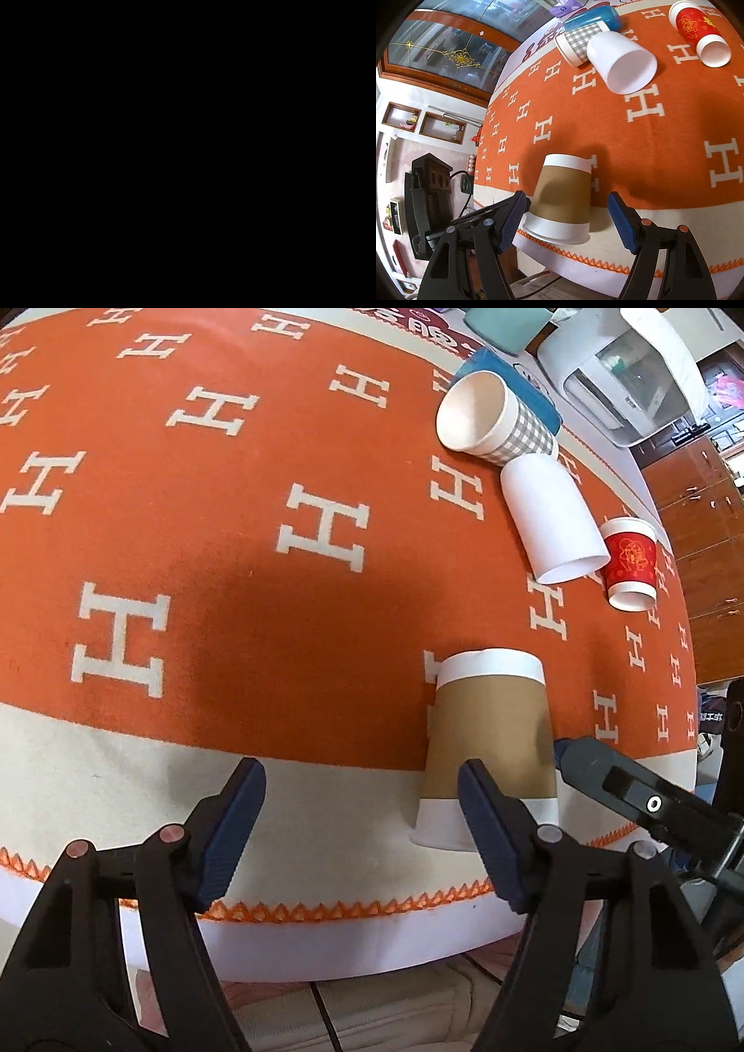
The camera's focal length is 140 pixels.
Pixel [467, 235] lies at roughly 2.5 inches from the camera.
The distance from the camera to pixel [551, 143] comes out to 9.4 inches.
In this photo, of pixel [550, 243] and pixel [667, 173], the more distant one is pixel [550, 243].
In this image, the depth of pixel [544, 172] is roughly 5.8 inches.
